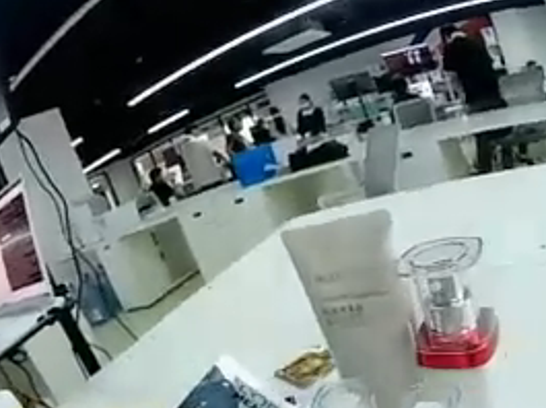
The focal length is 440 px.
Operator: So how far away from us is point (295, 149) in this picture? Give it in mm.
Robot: Close to 3182 mm.
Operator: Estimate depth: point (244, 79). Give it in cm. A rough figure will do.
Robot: I'd say 579 cm.
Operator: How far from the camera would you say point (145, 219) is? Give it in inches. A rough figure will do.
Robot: Somewhere near 148 in.
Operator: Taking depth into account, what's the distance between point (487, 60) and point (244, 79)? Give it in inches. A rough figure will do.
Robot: I'd say 126 in.
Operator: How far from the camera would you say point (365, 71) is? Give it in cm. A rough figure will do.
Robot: Around 542 cm.
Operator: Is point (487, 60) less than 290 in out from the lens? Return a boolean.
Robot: true
